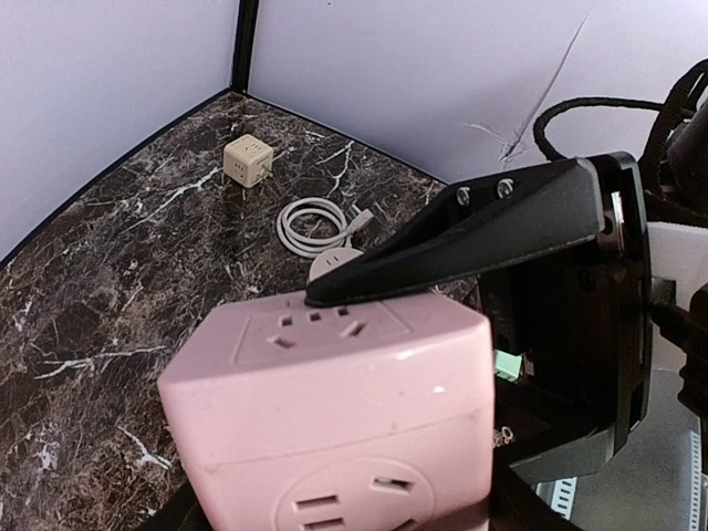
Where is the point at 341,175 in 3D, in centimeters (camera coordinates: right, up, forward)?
(-0.7, 15.7, 63.9)

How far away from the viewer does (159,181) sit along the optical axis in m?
0.536

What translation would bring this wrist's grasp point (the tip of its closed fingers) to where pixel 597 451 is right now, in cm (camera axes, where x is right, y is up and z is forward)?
(7.9, -0.5, 0.1)

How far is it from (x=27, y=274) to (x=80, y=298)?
101mm

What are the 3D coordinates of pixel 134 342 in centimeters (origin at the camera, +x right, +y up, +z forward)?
(-24.2, -8.6, 38.5)

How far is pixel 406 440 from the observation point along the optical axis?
0.060m

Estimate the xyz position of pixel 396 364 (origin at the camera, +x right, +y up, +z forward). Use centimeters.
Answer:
(0.8, -1.5, 5.8)

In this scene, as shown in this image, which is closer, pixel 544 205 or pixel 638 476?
pixel 544 205

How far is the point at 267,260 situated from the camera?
1.637 ft

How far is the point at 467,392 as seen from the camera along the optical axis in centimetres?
6.1

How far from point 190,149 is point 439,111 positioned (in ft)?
1.528

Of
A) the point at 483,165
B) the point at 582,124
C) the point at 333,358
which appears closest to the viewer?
the point at 333,358

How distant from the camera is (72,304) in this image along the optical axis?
15.16 inches

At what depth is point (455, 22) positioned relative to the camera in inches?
21.60

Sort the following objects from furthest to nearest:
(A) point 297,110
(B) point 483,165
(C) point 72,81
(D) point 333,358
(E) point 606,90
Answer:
(A) point 297,110, (B) point 483,165, (E) point 606,90, (C) point 72,81, (D) point 333,358

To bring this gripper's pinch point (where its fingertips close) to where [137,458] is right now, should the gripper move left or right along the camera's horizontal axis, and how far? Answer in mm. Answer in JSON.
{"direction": "left", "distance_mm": 213}

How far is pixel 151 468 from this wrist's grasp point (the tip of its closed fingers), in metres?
0.329

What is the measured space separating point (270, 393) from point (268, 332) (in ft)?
0.061

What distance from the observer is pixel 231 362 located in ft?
0.202

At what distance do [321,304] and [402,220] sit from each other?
533 millimetres

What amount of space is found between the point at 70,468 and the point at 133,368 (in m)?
0.136

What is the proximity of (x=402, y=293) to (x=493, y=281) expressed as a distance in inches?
2.76

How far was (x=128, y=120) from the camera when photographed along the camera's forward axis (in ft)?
1.775

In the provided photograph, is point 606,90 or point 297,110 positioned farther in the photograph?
point 297,110

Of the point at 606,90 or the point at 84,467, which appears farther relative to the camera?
the point at 606,90

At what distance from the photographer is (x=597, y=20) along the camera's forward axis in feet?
1.421

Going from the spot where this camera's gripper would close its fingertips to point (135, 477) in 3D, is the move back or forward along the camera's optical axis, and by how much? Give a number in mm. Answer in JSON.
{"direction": "forward", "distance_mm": 208}
